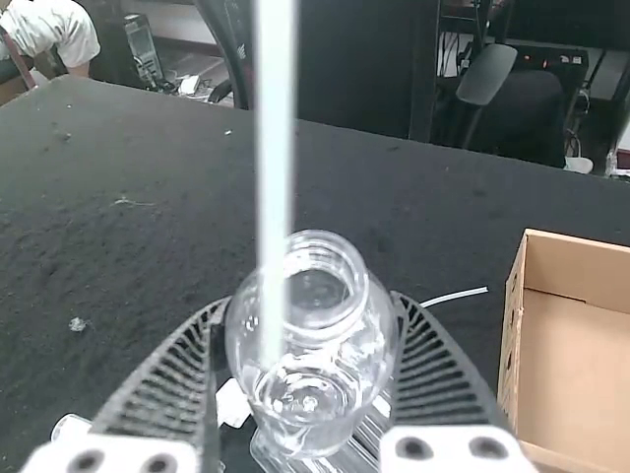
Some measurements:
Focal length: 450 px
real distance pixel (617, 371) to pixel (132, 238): 347 millimetres.
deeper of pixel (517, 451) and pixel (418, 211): Pixel (418, 211).
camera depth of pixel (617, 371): 273 millimetres.
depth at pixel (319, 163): 405 millimetres.
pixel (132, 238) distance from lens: 354 millimetres.
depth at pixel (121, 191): 400 millimetres.
